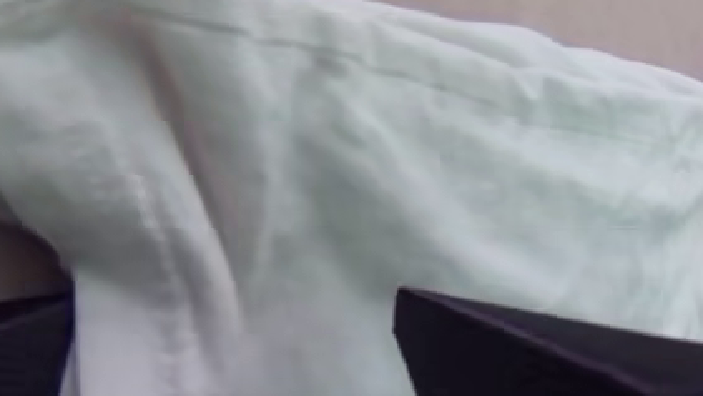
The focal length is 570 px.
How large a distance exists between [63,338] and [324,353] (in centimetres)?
6.0

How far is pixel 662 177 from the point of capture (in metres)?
0.22

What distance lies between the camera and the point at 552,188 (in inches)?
6.37

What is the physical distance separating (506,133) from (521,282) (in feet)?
0.14

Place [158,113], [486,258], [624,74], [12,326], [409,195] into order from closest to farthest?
[12,326], [158,113], [409,195], [486,258], [624,74]

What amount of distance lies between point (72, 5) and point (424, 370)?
8.4 cm

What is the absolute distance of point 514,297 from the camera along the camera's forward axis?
158mm

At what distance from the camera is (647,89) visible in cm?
21.5

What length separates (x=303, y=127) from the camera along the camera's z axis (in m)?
0.11

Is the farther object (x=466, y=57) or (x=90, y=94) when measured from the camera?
(x=466, y=57)

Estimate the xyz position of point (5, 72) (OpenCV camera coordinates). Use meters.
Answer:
(-0.051, -0.018, 0.072)

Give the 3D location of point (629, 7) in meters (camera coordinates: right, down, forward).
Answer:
(0.148, -0.094, 0.263)

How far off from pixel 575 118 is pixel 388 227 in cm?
8.2

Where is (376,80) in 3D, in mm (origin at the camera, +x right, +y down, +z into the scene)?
(6, -25, 119)

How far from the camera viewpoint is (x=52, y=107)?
7.6 centimetres

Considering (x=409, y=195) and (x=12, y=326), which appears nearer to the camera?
(x=12, y=326)

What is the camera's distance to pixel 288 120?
0.363 feet

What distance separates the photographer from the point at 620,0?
0.26m

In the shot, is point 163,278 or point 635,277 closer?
point 163,278

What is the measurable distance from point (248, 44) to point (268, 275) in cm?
4.8

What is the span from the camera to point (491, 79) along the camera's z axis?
0.468 ft

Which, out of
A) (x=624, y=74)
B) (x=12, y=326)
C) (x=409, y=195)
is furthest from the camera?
(x=624, y=74)

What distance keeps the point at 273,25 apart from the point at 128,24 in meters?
0.03
